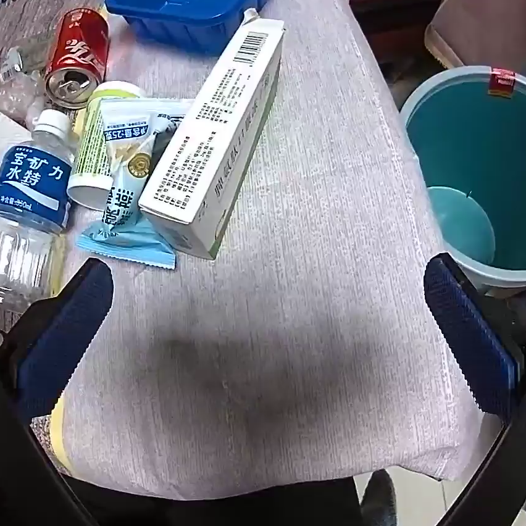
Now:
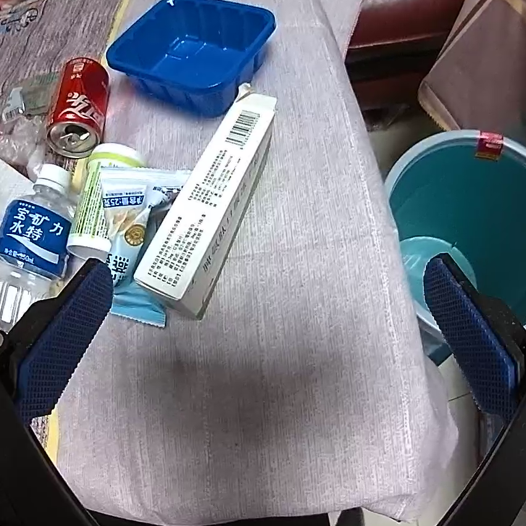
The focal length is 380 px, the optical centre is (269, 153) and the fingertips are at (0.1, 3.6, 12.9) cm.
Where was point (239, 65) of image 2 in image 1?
out of view
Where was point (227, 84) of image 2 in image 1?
[231, 15]
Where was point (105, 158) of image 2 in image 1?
[106, 95]
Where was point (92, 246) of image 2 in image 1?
[93, 185]
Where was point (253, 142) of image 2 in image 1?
[262, 60]
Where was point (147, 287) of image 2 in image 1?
[153, 213]
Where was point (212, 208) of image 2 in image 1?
[222, 125]
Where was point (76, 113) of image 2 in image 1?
[76, 59]
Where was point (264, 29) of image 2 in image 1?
out of view
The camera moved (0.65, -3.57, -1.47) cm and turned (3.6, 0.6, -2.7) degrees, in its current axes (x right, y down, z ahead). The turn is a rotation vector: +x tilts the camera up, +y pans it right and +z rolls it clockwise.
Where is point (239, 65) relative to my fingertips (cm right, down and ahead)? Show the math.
In image 1: out of view, so can't triangulate
Estimated depth ~ 30.8 cm
Right of the camera ~ -2.5 cm
Down from the camera ~ -7.3 cm
From the fingertips = (right, down, depth) - fingertips = (-2.5, -7.3, 30.8) - (0.1, 3.6, 12.9) = (-2.6, -10.9, 17.9) cm
Between the fingers? no
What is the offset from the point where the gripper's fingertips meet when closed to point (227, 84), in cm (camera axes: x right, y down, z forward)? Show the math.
In image 1: (231, 15)
Lens distortion: too large to triangulate
Estimated depth ~ 30.1 cm
Right of the camera ~ -3.4 cm
Down from the camera ~ -5.6 cm
From the fingertips = (right, down, depth) - fingertips = (-3.4, -5.6, 30.1) - (0.1, 3.6, 12.9) = (-3.5, -9.2, 17.2) cm
Between the fingers? no
